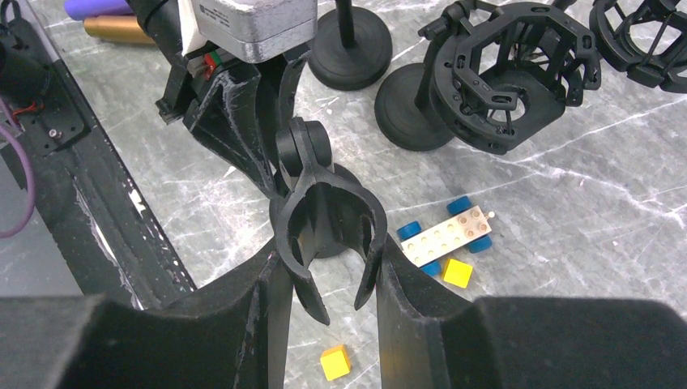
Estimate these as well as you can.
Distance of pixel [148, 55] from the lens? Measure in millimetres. Depth: 471 millimetres.
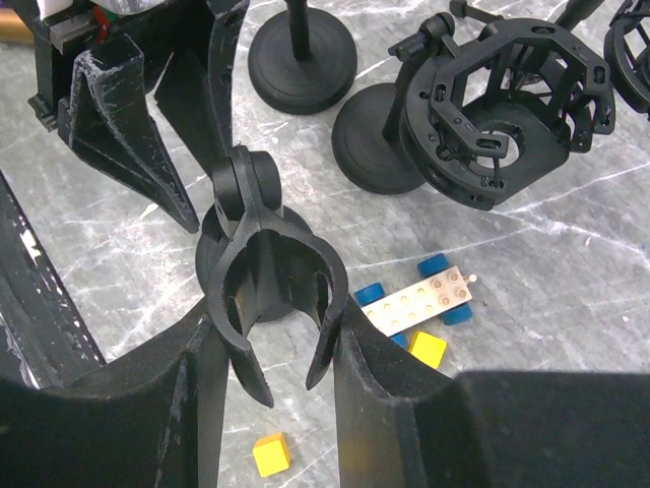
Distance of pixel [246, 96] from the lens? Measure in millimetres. Depth: 445 millimetres.
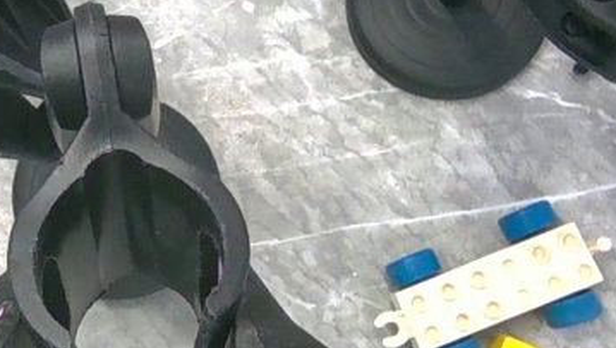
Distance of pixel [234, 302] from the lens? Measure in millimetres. Depth: 109 millimetres.
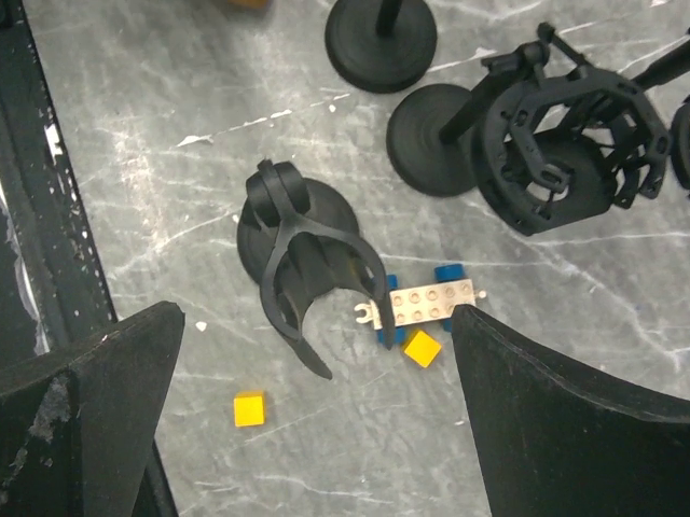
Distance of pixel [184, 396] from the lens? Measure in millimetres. Depth: 434 millimetres.
